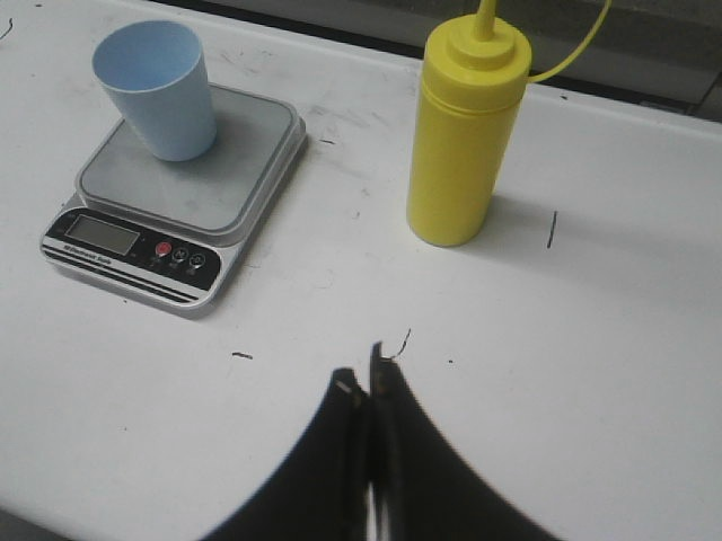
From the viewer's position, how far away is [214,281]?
0.404 metres

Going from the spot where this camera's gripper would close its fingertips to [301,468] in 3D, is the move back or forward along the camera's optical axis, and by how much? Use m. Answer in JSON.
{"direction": "back", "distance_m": 0.040}

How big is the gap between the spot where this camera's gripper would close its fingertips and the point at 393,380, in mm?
15

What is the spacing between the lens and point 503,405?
0.376m

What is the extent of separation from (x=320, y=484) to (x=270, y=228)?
1.281ft

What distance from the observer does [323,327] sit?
1.336 ft

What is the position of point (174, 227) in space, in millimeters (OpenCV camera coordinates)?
(-137, -23, 417)

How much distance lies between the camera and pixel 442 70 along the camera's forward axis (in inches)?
12.19

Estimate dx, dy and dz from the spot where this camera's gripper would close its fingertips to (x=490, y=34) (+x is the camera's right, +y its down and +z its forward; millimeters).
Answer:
(70, -155, 192)

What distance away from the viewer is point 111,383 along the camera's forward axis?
1.269 feet

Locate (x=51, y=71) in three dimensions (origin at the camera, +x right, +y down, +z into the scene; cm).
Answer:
(-30.5, -18.5, 55.7)

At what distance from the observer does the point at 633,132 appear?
507mm

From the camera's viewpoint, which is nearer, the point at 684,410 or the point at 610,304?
the point at 684,410

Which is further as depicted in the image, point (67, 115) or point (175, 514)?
point (67, 115)

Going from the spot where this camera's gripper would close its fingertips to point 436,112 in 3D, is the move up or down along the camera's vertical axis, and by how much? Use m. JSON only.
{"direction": "up", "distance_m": 0.117}

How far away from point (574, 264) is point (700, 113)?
0.722 ft

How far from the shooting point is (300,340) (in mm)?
402

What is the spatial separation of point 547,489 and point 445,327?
0.402 ft

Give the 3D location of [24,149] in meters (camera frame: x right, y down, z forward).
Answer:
(-0.299, -0.097, 0.503)

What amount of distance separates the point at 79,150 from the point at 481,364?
0.393 metres

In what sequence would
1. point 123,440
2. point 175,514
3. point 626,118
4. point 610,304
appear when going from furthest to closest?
point 626,118
point 610,304
point 123,440
point 175,514

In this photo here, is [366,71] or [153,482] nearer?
[153,482]

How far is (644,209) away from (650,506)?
0.234 m

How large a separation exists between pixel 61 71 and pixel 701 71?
595mm

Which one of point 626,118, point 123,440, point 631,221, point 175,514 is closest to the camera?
point 175,514

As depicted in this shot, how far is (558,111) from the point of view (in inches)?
20.57

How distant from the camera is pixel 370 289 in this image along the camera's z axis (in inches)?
16.68
